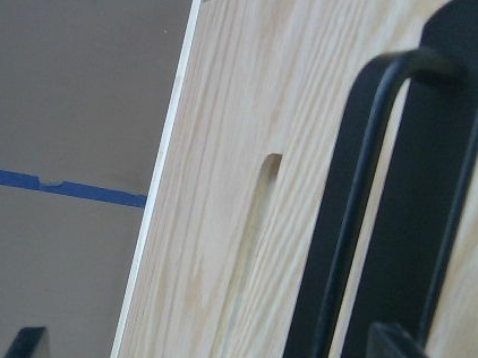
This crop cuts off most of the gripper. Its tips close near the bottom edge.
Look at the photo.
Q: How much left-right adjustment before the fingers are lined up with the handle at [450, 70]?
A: 2.6 inches to the right
